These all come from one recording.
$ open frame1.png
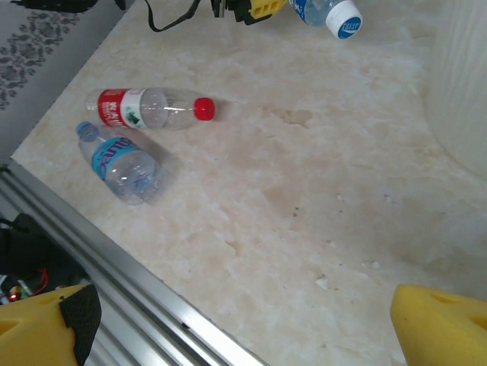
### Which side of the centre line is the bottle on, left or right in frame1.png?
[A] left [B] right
A

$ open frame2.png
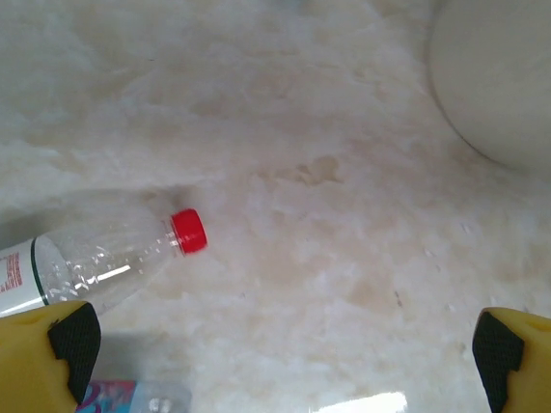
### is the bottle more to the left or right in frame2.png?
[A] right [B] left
B

